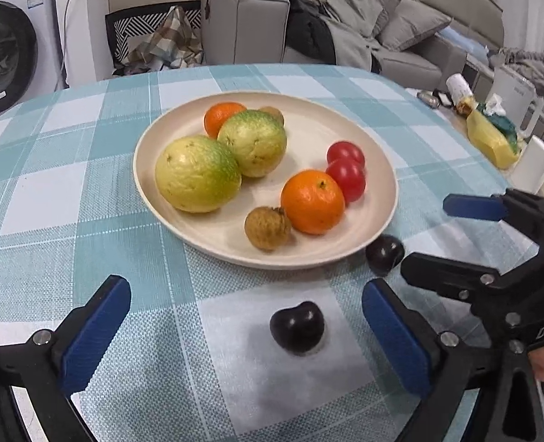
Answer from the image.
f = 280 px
[request] What's the distance from my viewpoint to pixel x=96, y=104? Roughly is fine. Tell me briefly.
[reply] 26 cm from the camera.
[request] What depth does the camera see pixel x=250, y=430 at? Roughly is fine. Tell me briefly.
[reply] Around 10 cm.
[request] Estimate the camera's range to pixel x=219, y=97. Roughly is fine. Tell me briefly.
[reply] Depth: 24 cm.
[request] Given pixel x=128, y=168 and pixel x=393, y=287, return the one farther from the camera. Tell me briefly.
[reply] Pixel x=128, y=168, I'd say.
[request] What's the z-distance of pixel x=421, y=98 from the camera? Roughly is fine. Tell me briefly.
[reply] Depth: 64 cm.
[request] What's the camera's distance to pixel x=428, y=23? Roughly is fine. Tell me briefly.
[reply] 100 cm, roughly.
[request] So how far is pixel x=96, y=104 from pixel x=421, y=98? Roughly is fine. Tell me briefly.
[reply] 76 cm
